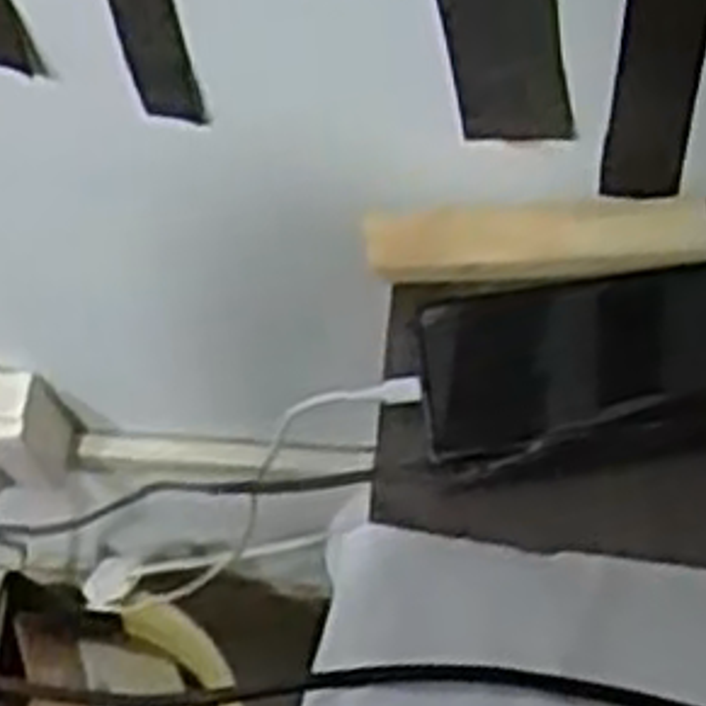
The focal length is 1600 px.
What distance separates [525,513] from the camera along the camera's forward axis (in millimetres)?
669

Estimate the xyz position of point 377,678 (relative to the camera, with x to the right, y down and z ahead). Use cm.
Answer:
(1.0, 12.4, 63.4)

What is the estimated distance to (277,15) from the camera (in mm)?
615

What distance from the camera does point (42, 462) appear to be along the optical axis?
106.1cm

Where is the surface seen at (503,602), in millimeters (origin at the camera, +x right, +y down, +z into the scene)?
(59, 96, 634)

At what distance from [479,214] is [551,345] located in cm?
12.8

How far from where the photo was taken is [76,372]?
36.14 inches

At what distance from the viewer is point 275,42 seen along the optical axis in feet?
2.08

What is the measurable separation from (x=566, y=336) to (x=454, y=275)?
0.434ft

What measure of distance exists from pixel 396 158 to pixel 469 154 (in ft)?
0.10

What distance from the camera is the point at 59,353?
35.51 inches

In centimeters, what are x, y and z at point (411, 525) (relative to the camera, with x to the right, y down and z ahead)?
(2.4, 7.0, 67.4)

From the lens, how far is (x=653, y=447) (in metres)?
0.65

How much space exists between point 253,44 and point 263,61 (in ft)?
0.04

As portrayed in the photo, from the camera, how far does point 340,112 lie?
0.67 m

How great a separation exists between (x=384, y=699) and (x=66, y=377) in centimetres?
36.5

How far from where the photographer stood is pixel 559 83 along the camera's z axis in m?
0.63
